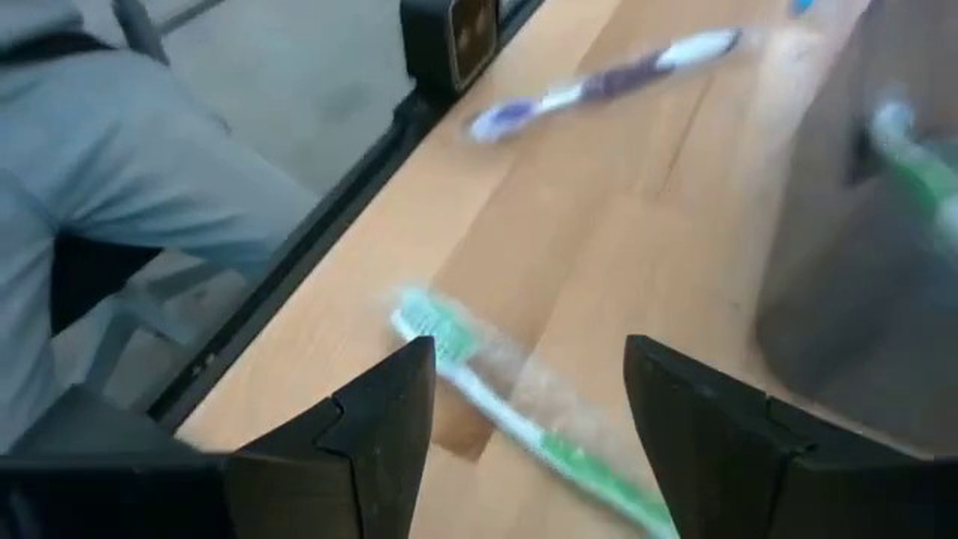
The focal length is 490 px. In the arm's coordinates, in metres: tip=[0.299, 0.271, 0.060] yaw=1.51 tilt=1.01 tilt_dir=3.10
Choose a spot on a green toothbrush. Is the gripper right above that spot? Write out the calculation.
Green toothbrush: at (427, 315)
Going straight down, the gripper lands at: (517, 436)
Error right in the image ≈ -0.030 m
Error up in the image ≈ 0.038 m
Image right, in the arm's axes = (cos(yaw), sin(yaw)) = (cos(1.51), sin(1.51)) = (0.061, 0.998)
Image up, in the arm's axes = (-sin(yaw), cos(yaw)) = (-0.998, 0.061)
Move = error right × image right + error up × image up = -0.030 × (0.061, 0.998) + 0.038 × (-0.998, 0.061) = (-0.040, -0.028) m
New position = tip + move = (0.299, 0.271) + (-0.040, -0.028) = (0.259, 0.243) m
Length of the move = √((-0.040)² + (-0.028)²) = 0.049 m
Lined up (within 0.02 m)? 0.049 ≥ 0.02, so no
